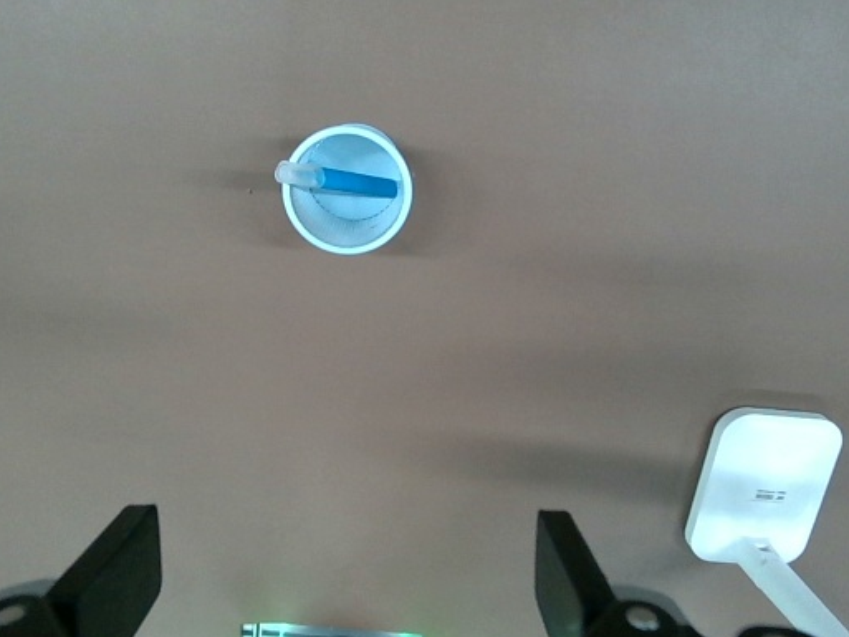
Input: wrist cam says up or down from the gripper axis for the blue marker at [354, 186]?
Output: up
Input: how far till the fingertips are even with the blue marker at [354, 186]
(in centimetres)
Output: 33.6
